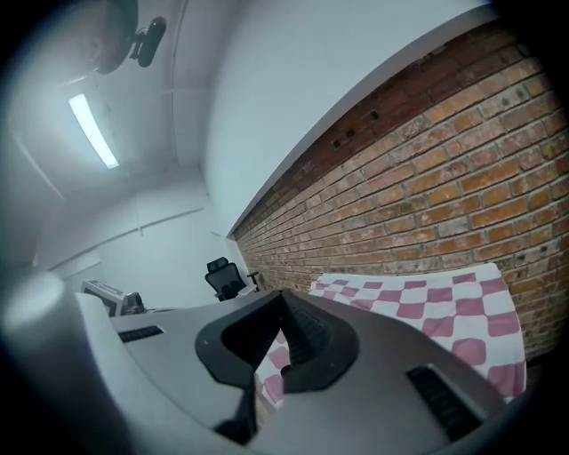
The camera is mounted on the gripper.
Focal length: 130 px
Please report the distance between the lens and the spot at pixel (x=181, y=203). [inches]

85.1 in

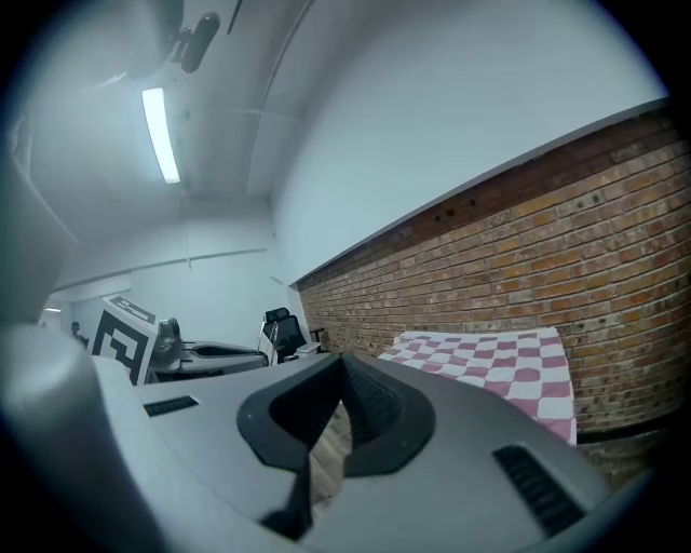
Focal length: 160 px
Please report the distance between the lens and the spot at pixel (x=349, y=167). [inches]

39.6 in

